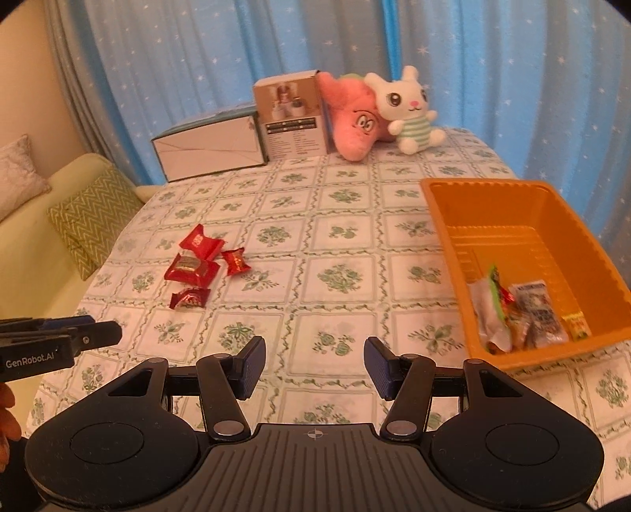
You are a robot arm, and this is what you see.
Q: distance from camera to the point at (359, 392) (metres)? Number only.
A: 0.249
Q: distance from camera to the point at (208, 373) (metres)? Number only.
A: 0.082
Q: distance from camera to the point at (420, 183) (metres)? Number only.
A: 0.359
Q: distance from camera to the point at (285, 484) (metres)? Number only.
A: 0.042
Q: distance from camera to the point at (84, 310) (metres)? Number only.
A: 0.384
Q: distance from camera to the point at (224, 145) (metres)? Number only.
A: 0.602
